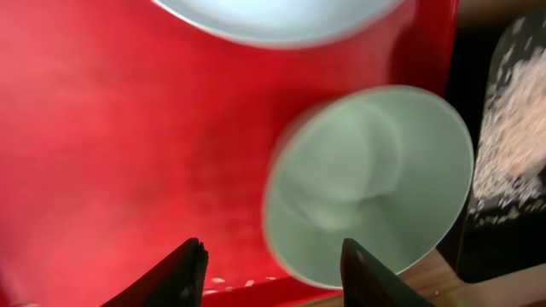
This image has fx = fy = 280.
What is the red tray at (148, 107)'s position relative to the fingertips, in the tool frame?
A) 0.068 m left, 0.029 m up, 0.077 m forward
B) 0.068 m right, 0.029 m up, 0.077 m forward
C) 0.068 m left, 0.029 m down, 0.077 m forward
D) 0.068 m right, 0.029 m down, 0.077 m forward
A
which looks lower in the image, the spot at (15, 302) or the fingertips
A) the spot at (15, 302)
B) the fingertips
A
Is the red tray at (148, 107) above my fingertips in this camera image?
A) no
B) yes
B
